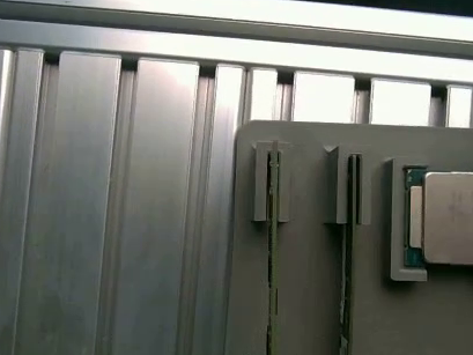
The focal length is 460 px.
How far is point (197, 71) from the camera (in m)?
0.23
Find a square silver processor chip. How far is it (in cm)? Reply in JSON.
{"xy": [463, 201], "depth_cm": 21.0}
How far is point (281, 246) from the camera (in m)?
0.22
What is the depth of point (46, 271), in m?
0.23
